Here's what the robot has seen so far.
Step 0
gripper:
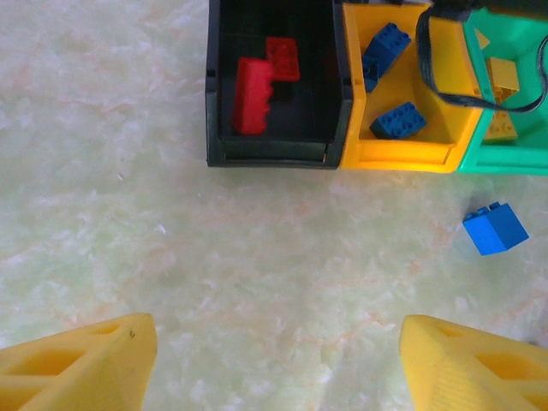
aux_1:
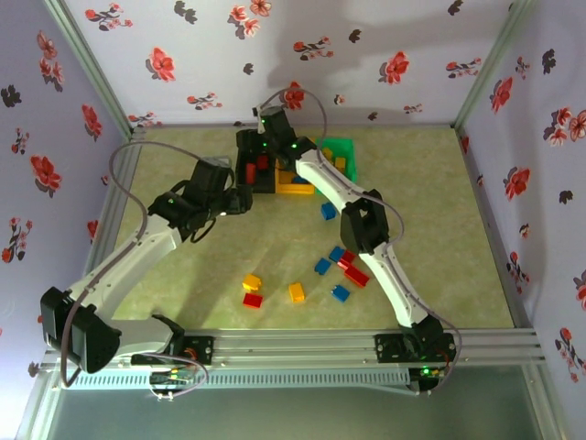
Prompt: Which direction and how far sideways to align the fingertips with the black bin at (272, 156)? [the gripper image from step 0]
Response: 0.6 cm left

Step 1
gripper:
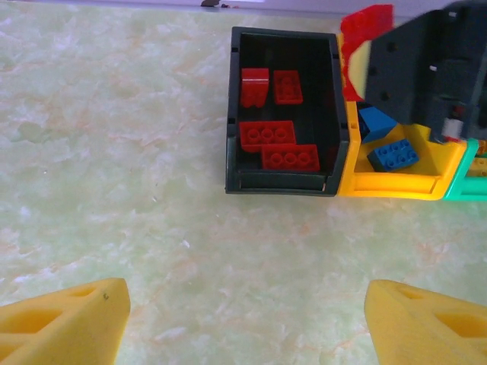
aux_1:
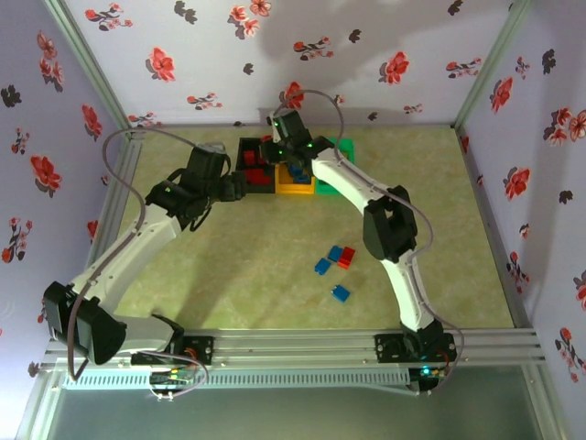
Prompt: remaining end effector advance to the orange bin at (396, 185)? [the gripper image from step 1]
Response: approx. 21.4 cm

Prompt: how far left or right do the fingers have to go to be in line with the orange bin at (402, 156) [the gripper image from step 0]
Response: 11.6 cm right

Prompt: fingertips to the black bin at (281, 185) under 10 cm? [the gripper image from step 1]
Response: no

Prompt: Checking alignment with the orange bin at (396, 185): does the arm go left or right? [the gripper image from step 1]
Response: right

